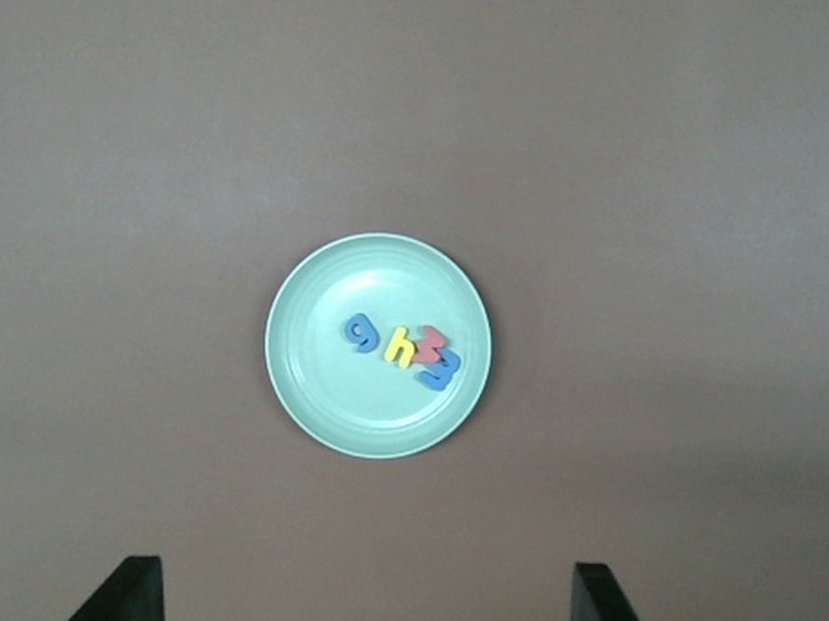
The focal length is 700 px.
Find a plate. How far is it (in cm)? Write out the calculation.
Pixel: (373, 407)
Edge pixels: (265, 345), (489, 345)
Span in the image = 489 - 265 = 224 px
True span ≈ 19.9 cm
Distance from the camera = focal length * true span / span in the image = 700 * 19.9 / 224 = 62.2 cm
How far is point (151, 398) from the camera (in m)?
0.654
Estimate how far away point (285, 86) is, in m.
0.621
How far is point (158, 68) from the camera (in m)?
0.625
